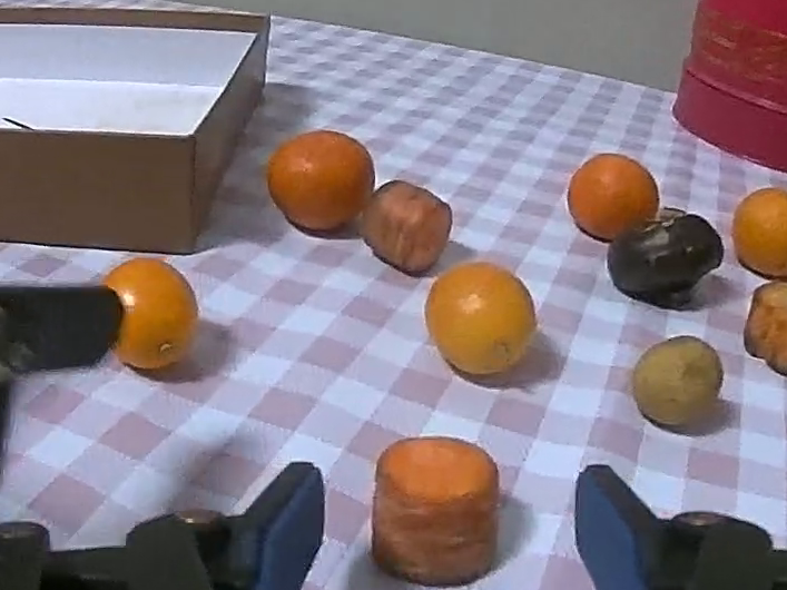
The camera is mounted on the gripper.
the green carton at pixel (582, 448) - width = No green carton visible.
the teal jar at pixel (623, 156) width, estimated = Not in the image.
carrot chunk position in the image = (438, 508)
